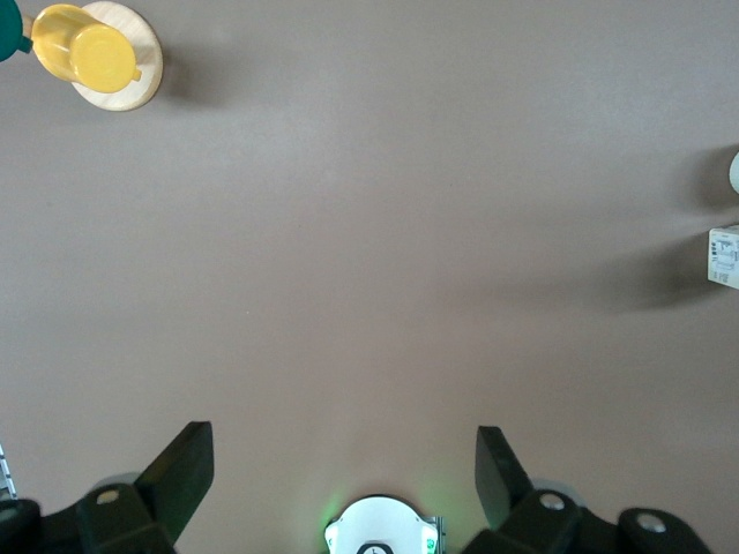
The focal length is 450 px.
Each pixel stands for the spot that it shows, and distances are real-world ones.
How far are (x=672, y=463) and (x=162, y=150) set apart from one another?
2.904ft

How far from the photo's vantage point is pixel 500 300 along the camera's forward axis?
2.090ft

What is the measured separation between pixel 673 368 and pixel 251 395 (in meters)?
0.634

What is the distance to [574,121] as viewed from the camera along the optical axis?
1.869 feet

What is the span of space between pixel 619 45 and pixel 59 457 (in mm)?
1045

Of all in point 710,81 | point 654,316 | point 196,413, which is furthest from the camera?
point 196,413

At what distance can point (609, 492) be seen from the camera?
0.703 m

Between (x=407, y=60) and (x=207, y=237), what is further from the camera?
(x=207, y=237)

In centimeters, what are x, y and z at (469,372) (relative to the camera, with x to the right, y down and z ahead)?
(14.4, 13.5, 66.7)

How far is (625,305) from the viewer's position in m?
0.628

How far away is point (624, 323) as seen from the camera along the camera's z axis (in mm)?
635

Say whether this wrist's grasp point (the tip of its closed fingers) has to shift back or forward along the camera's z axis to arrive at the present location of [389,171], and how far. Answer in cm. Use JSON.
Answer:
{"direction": "forward", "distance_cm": 43.7}

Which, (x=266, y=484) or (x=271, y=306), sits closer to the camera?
(x=271, y=306)

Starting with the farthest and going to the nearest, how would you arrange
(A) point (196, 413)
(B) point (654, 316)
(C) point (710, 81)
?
(A) point (196, 413)
(B) point (654, 316)
(C) point (710, 81)

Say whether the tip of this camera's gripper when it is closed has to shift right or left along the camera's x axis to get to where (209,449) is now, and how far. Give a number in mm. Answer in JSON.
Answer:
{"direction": "left", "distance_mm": 44}

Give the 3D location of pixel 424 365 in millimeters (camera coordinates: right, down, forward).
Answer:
(76, 124, 669)

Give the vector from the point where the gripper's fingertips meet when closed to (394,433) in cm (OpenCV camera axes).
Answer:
(4.4, 17.5, 53.7)

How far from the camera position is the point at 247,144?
605 mm

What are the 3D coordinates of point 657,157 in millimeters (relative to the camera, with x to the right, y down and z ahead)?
(369, -161, 575)

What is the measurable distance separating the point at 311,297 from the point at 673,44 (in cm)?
56.4

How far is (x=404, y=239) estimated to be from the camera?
62.3 centimetres

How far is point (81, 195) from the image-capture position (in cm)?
63.8

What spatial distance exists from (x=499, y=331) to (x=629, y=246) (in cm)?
21.1

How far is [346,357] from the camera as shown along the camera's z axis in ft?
2.209

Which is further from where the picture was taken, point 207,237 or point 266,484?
point 266,484

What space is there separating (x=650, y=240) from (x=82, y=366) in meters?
0.868

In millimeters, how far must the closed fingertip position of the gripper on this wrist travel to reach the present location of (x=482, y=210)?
496
